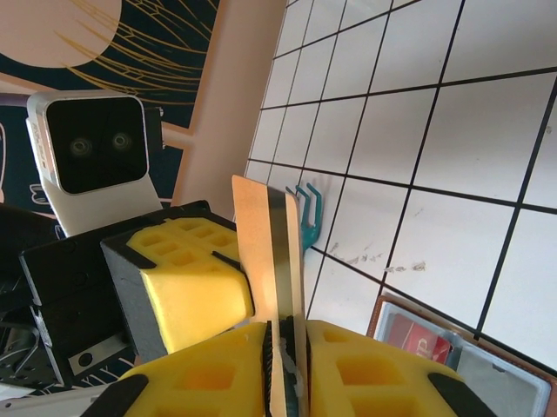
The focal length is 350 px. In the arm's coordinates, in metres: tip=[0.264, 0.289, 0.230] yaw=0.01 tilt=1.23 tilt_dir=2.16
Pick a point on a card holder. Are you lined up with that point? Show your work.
Card holder: at (515, 388)
Where the gripper would land if it went straight down: (285, 338)
Gap right in the picture ≈ -0.050 m (measured parallel to the ground, though from here the point appears right of the landing spot)
Gap up in the picture ≈ -0.019 m
Picture right, in the arm's axes = (cos(yaw), sin(yaw)) = (cos(0.01), sin(0.01)) = (1.000, 0.010)
Picture up, in the arm's axes = (-sin(yaw), cos(yaw)) = (-0.010, 1.000)
Move = gap right * picture right + gap up * picture up = -0.050 * (1.000, 0.010) + (-0.019) * (-0.010, 1.000) = (-0.050, -0.019) m
New position = tip + move = (0.264, 0.289) + (-0.050, -0.019) = (0.214, 0.270) m
Length of the move = sqrt((-0.050)^2 + (-0.019)^2) = 0.053 m
Lined up (within 0.02 m)? 0.053 >= 0.02, so no
